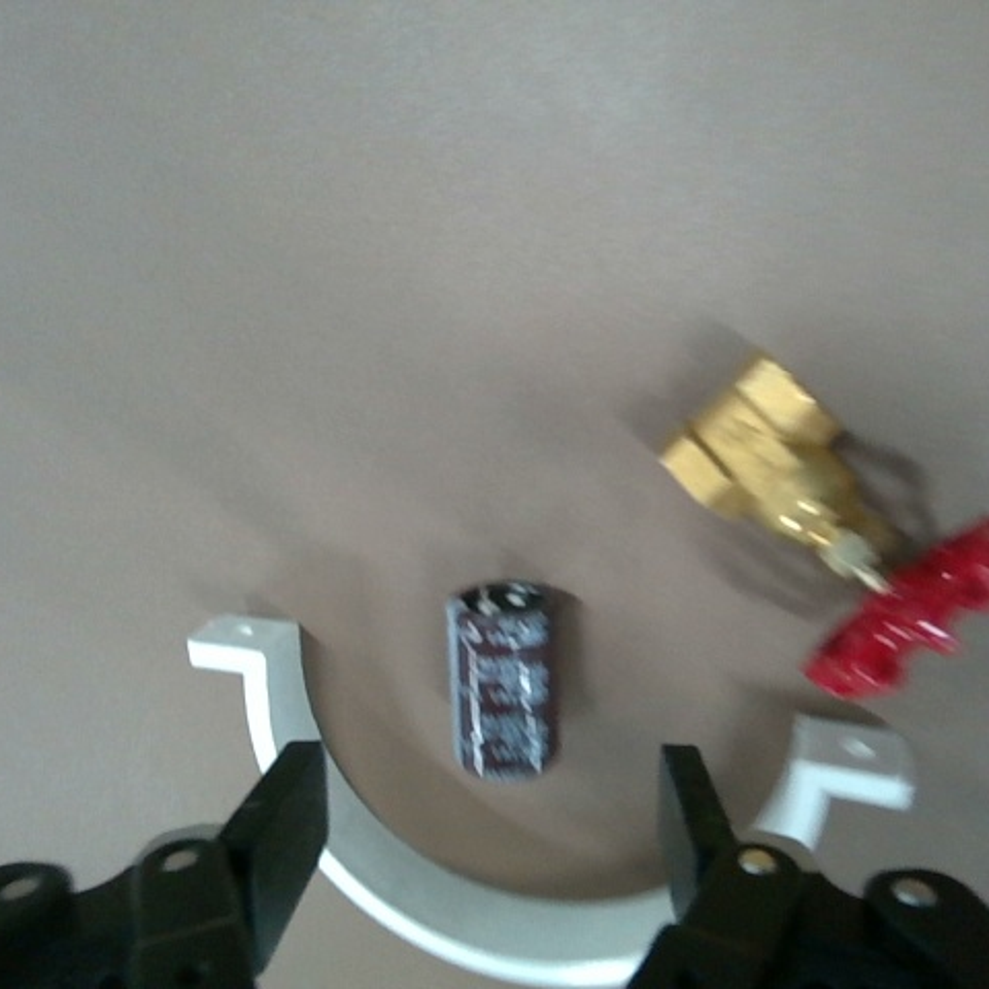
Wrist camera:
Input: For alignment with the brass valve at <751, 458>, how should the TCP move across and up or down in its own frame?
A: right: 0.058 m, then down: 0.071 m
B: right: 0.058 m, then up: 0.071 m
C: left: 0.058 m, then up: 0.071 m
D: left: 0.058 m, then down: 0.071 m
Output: B: right: 0.058 m, then up: 0.071 m
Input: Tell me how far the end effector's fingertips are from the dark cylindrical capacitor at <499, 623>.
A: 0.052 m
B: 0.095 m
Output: A: 0.052 m
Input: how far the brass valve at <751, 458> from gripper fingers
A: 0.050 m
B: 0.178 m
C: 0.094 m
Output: C: 0.094 m
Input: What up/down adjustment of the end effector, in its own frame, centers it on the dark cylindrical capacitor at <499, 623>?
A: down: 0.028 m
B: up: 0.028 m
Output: B: up: 0.028 m
